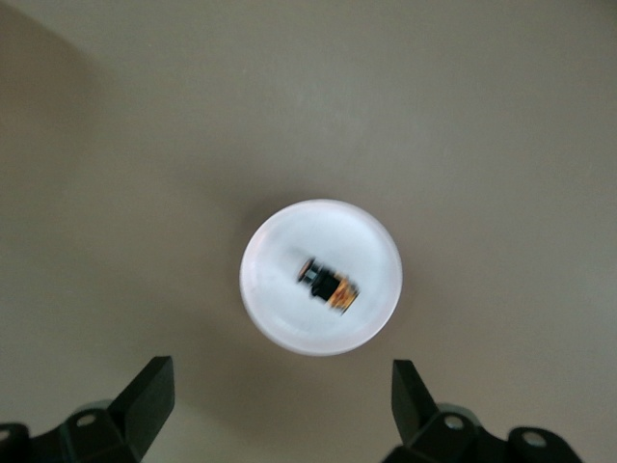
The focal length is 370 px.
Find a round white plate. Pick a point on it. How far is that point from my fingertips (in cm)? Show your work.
Where the fingertips would meet: at (286, 368), depth: about 16.4 cm
Round white plate: at (333, 231), depth: about 43.1 cm
Ahead = object depth - fingertip depth = 43.1 - 16.4 = 26.7 cm
Right of the fingertips: about 3.6 cm
Down from the fingertips: about -6.1 cm
Total distance = sqrt(ahead^2 + right^2 + down^2) = sqrt(26.7^2 + 3.6^2 + (-6.1)^2) = 27.6 cm
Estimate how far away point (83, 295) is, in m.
0.467
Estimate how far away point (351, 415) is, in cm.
47.8
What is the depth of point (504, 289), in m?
0.443
